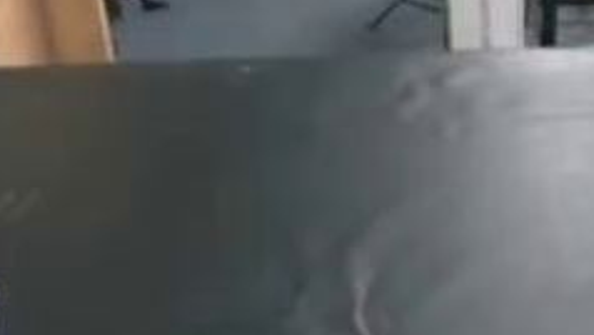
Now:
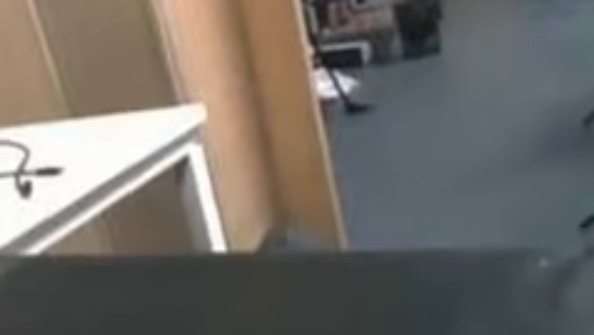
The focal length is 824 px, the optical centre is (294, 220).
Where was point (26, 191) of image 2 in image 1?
out of view
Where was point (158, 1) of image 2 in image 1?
out of view
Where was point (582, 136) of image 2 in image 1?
[367, 40]
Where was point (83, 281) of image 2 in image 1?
out of view
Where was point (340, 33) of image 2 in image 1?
out of view
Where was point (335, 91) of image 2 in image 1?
out of view
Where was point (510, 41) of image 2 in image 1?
out of view
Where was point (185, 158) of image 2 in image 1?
out of view
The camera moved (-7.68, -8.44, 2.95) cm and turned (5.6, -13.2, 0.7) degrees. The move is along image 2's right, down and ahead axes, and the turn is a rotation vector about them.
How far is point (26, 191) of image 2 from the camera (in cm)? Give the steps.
In image 1: out of view, so can't triangulate
Depth ~ 110.0 cm
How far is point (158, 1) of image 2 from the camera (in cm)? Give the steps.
In image 1: out of view, so can't triangulate
Depth ~ 210.7 cm
